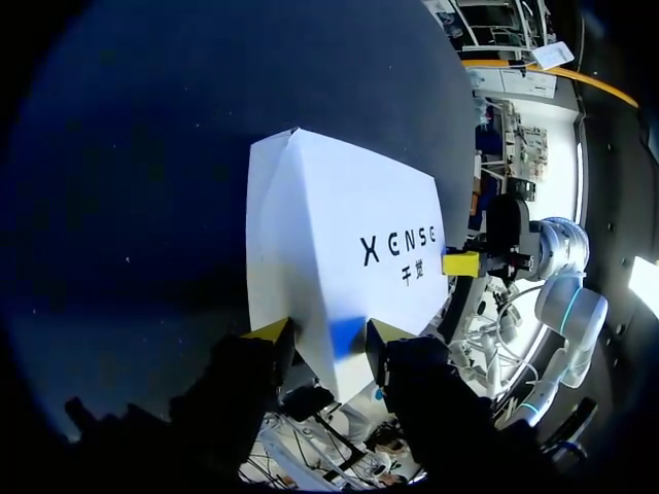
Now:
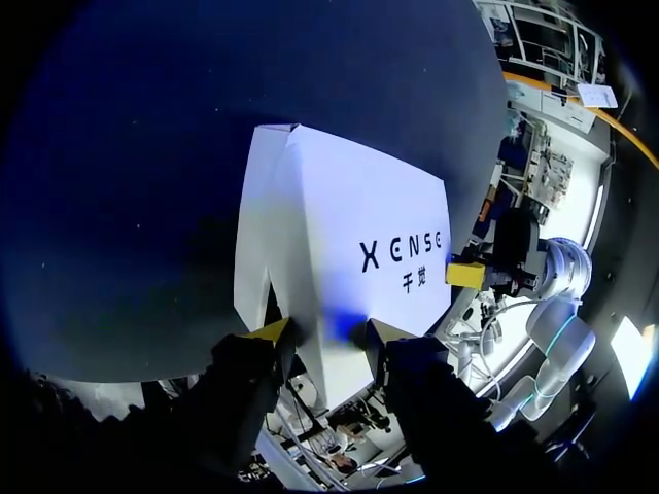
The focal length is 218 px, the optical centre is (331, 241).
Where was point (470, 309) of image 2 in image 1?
[482, 302]
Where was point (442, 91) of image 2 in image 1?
[411, 90]
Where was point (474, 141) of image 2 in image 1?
[450, 134]
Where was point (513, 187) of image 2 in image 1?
[495, 173]
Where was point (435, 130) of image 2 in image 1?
[413, 129]
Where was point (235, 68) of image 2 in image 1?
[223, 91]
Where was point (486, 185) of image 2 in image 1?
[470, 178]
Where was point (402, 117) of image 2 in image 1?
[381, 121]
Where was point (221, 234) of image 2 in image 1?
[231, 258]
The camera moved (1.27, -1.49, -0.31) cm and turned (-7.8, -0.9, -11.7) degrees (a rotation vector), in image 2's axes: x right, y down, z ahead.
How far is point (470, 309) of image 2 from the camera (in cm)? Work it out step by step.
In image 1: (482, 302)
Lens distortion: too large to triangulate
Depth ≈ 338.5 cm
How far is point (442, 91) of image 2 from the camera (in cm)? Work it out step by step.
In image 1: (411, 90)
Lens distortion: too large to triangulate
Depth ≈ 20.5 cm
